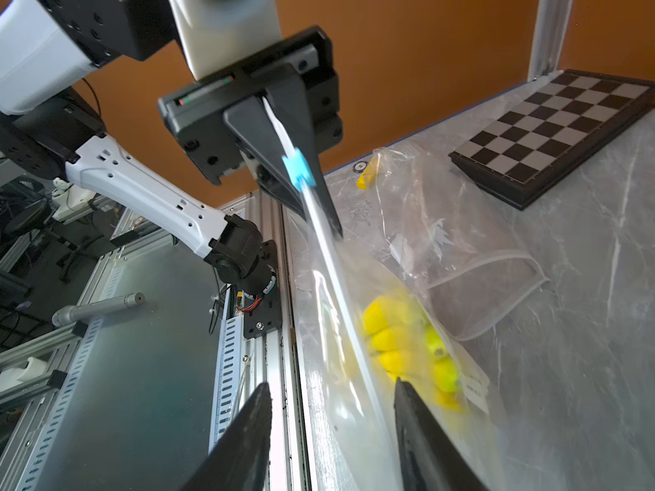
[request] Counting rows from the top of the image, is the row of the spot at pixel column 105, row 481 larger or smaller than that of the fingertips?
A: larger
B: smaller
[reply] A
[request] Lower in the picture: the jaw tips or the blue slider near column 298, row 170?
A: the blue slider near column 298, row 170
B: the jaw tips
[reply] B
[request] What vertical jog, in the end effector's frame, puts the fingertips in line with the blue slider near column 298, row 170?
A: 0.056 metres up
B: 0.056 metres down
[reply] A
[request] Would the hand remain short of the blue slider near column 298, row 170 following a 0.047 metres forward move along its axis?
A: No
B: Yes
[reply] B
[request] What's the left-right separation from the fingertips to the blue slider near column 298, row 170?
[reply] 0.019 metres left
